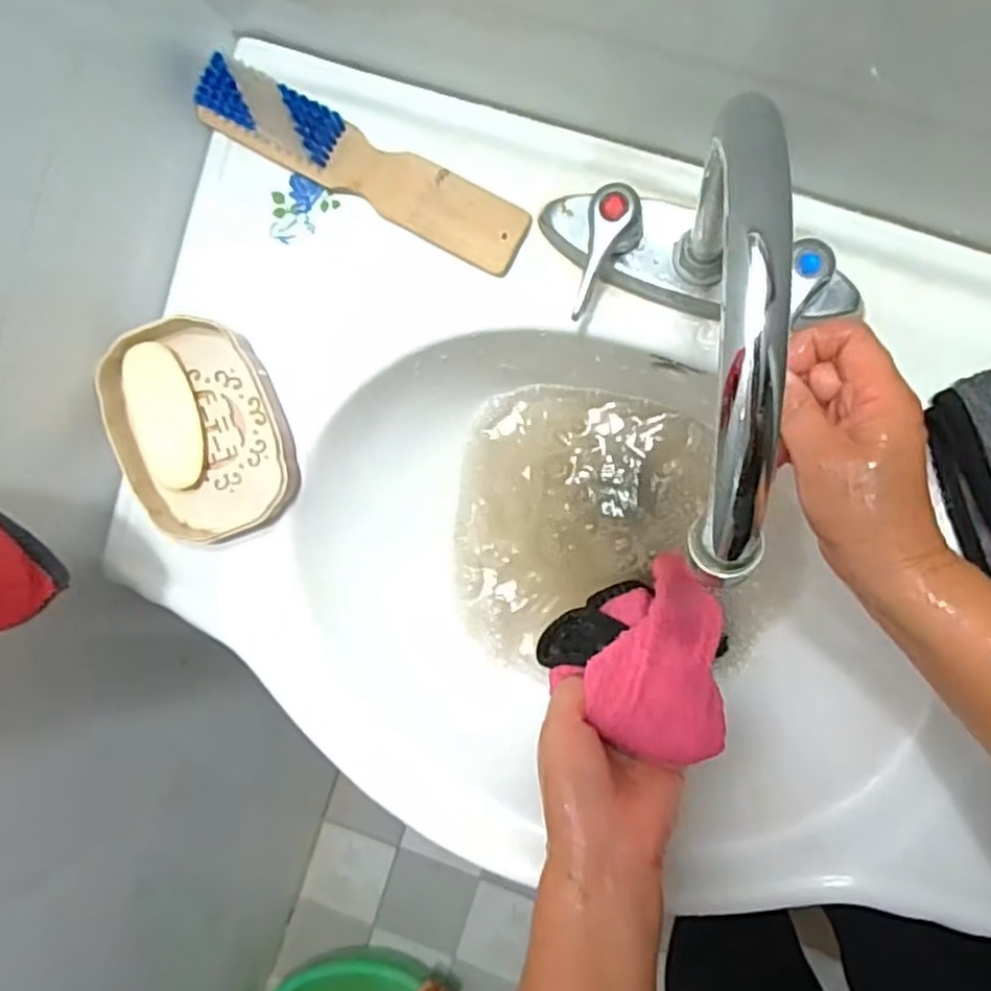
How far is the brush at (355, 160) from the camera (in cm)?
42.7
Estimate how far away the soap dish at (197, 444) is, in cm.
44.8
